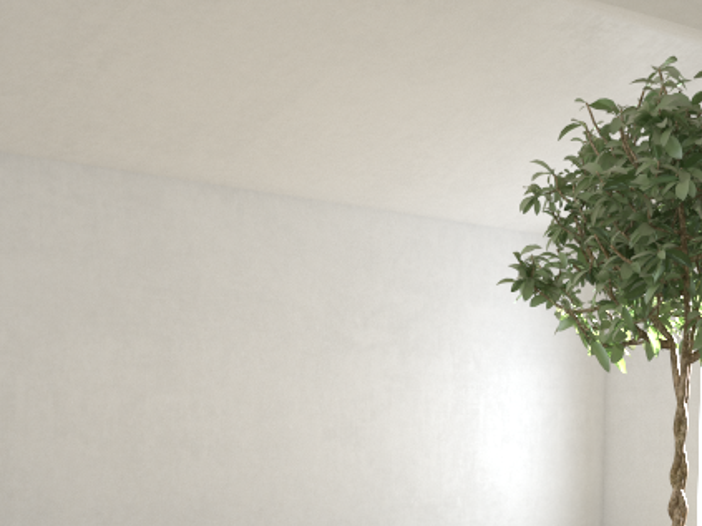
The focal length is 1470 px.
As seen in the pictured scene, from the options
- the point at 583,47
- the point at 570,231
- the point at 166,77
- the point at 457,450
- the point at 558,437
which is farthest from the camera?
the point at 558,437

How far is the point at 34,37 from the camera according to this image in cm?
805

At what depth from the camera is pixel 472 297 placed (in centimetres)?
1157

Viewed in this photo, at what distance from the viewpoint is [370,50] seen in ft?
29.3

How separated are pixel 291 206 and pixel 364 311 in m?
0.98

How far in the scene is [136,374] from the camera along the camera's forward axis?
9544 mm

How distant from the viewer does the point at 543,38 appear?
925cm

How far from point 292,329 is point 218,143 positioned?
61.0 inches

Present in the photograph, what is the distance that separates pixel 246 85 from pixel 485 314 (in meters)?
3.49

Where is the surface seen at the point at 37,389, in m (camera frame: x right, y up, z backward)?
(-1.93, -0.78, -9.08)

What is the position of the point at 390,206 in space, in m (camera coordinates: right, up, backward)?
(0.29, 0.41, -11.00)

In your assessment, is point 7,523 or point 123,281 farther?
point 123,281

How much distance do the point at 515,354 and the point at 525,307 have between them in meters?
0.40

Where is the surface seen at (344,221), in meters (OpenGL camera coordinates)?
(-0.05, 0.29, -10.78)

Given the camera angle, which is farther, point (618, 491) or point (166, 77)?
point (618, 491)

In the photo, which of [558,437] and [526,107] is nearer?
[526,107]

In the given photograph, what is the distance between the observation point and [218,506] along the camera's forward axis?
9.87m

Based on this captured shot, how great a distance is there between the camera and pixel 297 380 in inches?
409

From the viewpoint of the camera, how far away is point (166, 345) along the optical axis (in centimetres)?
971

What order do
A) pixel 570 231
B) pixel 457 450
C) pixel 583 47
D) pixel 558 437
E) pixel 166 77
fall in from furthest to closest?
pixel 558 437
pixel 457 450
pixel 583 47
pixel 166 77
pixel 570 231

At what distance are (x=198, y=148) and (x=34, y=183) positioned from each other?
1.07m

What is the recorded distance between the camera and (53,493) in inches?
358

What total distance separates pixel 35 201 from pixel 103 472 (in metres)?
1.74
